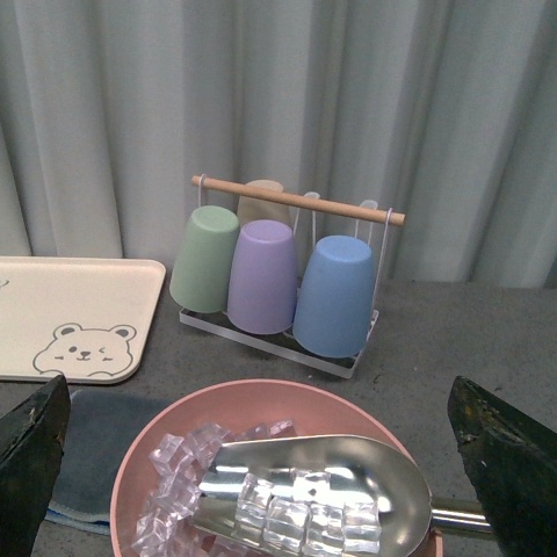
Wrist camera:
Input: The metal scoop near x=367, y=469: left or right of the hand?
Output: right
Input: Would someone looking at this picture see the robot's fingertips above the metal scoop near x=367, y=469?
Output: yes
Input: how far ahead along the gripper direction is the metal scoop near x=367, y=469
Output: approx. 12.2 centimeters
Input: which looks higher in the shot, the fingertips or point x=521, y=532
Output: the fingertips
